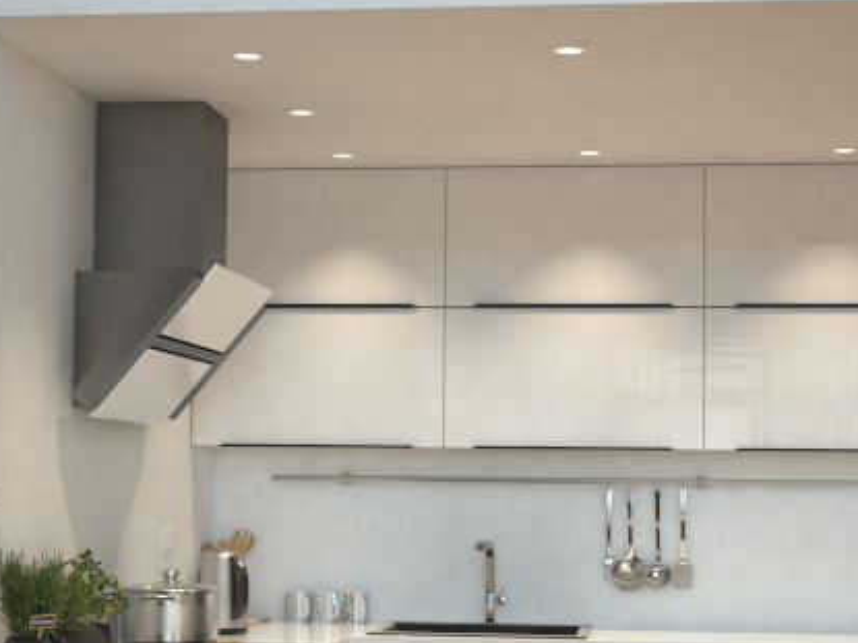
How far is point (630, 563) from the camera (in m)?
6.268
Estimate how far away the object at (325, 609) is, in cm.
639.2
